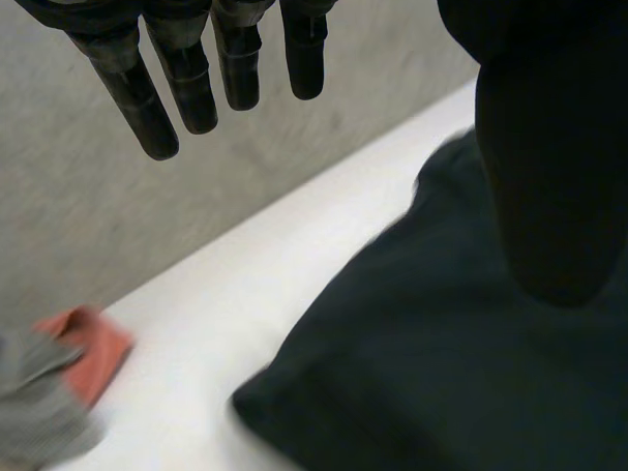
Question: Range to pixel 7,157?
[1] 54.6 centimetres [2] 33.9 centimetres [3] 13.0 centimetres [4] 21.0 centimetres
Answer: [1] 54.6 centimetres

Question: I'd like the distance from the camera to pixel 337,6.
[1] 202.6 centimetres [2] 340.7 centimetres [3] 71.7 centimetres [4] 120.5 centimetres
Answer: [3] 71.7 centimetres

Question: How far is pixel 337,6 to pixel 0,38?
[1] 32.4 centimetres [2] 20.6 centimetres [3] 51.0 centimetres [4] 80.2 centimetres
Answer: [3] 51.0 centimetres

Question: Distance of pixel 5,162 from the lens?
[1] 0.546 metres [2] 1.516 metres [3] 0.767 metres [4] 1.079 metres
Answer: [1] 0.546 metres

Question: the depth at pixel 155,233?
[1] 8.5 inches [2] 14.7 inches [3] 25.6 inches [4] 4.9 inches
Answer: [3] 25.6 inches

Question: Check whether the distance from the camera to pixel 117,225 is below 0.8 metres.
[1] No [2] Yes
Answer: [2] Yes

